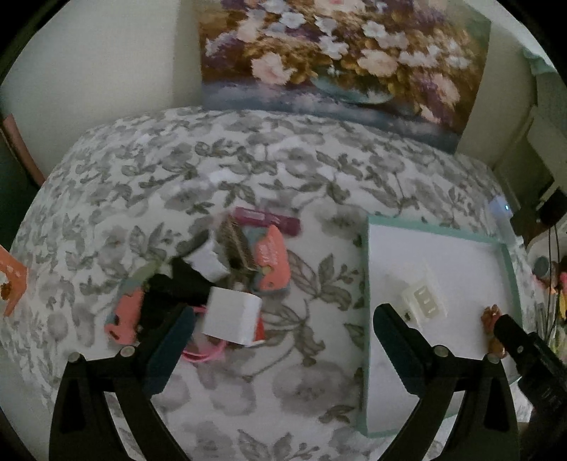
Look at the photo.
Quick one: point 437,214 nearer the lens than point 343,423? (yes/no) No.
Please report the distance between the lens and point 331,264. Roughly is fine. I'd estimate 24 centimeters.
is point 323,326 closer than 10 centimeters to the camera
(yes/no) No.
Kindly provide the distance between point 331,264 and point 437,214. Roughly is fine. Roughly 21 centimeters in a straight line.
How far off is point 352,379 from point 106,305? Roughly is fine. approx 29 centimeters
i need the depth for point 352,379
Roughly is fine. Looks like 18 centimeters.
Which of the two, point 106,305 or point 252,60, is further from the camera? That would be point 252,60.
